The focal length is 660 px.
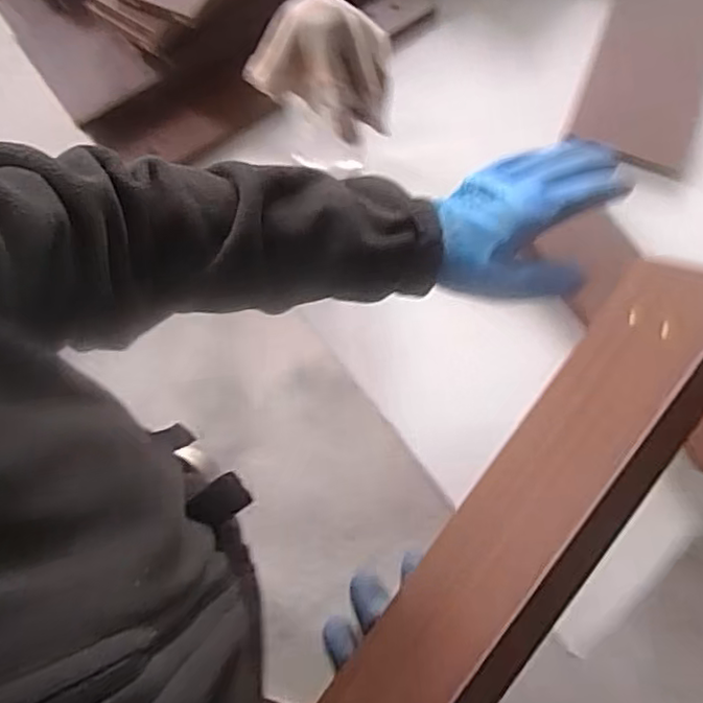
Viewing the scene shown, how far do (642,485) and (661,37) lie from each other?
2.582ft

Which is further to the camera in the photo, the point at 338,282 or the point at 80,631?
the point at 338,282

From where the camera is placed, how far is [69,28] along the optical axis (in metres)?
0.775

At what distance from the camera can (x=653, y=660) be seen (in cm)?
149.5

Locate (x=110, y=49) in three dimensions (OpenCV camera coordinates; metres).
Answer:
(-0.308, -0.387, 0.781)

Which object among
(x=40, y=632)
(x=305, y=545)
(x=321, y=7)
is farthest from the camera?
(x=305, y=545)

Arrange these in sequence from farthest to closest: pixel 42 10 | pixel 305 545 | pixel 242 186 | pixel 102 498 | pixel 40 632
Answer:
1. pixel 305 545
2. pixel 42 10
3. pixel 242 186
4. pixel 102 498
5. pixel 40 632

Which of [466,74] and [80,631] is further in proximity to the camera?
[466,74]

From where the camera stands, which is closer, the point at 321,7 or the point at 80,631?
the point at 80,631

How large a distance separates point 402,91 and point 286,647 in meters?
1.030

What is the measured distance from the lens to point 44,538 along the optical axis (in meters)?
0.265

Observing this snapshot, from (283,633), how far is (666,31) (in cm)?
121.9

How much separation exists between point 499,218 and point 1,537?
1.117 feet

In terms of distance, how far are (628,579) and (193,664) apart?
46.4 cm

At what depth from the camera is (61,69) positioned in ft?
2.611

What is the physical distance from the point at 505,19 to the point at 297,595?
1.107 meters

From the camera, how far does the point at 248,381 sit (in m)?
1.646

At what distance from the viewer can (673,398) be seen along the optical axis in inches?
11.41

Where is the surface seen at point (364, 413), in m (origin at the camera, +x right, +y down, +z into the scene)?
(0.030, 0.121, 1.560)

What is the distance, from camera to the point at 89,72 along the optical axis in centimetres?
79.6

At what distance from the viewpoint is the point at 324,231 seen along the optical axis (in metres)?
0.431

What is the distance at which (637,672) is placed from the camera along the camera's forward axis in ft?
4.937

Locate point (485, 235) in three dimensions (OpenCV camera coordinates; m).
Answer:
(0.093, -0.084, 0.449)
